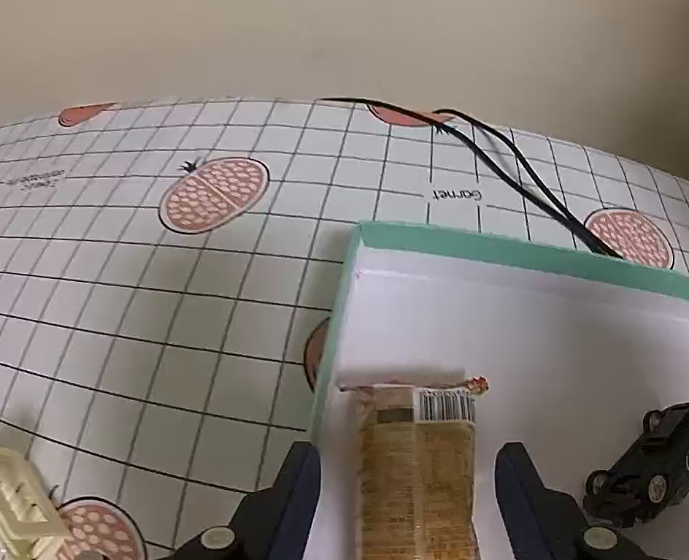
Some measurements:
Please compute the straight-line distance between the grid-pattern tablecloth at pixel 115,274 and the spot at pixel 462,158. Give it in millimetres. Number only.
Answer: 223
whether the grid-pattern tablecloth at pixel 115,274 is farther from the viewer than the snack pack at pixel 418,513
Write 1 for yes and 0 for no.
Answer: 1
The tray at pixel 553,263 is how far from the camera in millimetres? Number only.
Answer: 194
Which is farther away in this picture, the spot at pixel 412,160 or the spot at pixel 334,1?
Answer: spot at pixel 334,1
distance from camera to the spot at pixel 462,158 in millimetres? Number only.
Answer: 282
